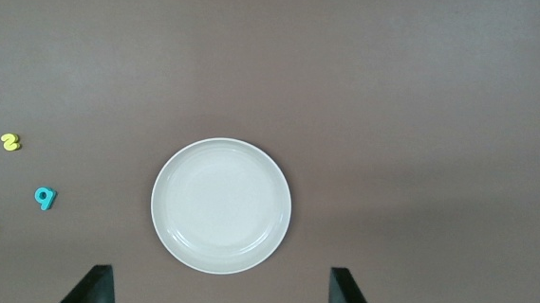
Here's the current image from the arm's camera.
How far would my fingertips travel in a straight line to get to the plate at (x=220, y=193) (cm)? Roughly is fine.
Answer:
approx 38 cm
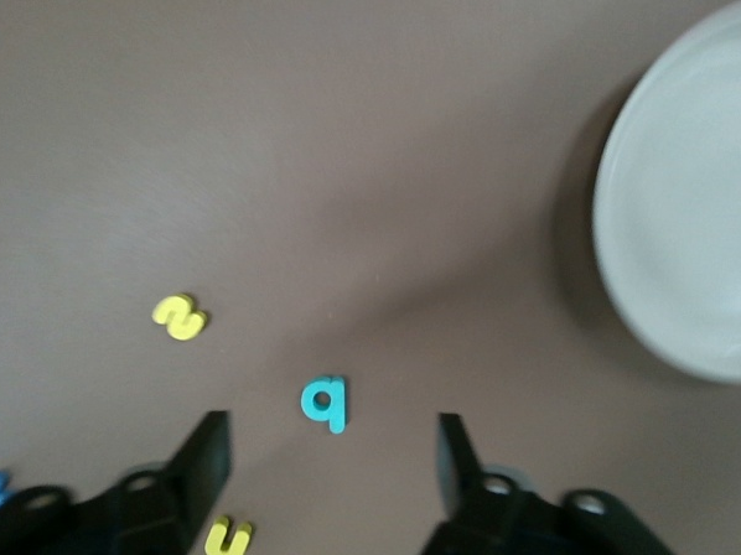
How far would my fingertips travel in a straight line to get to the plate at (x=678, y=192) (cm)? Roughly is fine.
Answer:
approx 23 cm
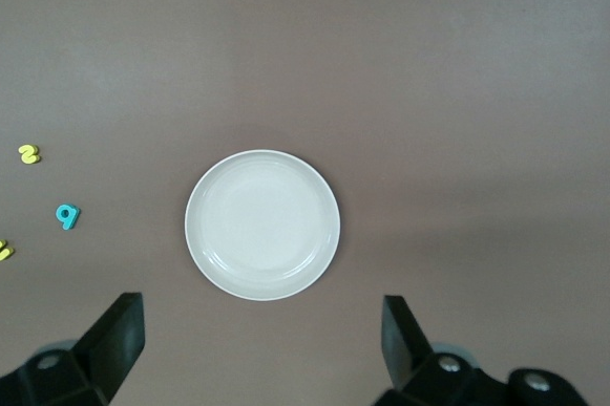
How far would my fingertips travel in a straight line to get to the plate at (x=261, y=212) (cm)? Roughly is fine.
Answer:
approx 37 cm
